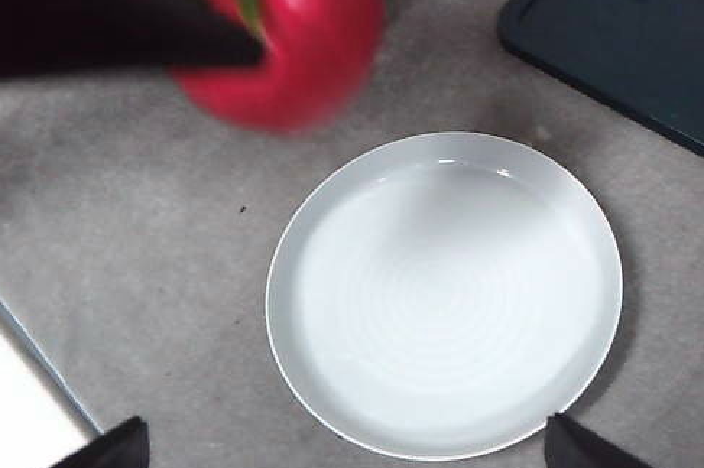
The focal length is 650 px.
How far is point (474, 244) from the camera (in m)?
0.36
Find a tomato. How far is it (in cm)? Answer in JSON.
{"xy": [291, 23], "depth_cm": 18.6}
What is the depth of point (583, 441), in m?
0.11
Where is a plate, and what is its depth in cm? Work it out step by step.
Pixel: (445, 296)
Opposite edges: (265, 296), (622, 296)
Size in the image = 622 − 265 = 357 px
True size ≈ 18.4 cm
Distance = focal length × true size / size in the image = 650 × 18.4 / 357 = 33.5 cm
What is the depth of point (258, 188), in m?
0.42
